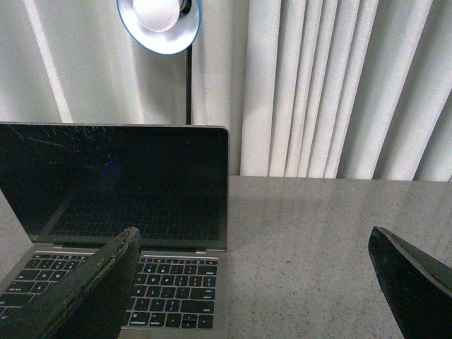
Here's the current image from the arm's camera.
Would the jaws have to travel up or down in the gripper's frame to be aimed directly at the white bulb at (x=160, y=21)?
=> It's up in the gripper's frame.
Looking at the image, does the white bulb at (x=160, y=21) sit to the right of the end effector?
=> nope
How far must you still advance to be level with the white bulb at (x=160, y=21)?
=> 13.3 in from the fingertips.
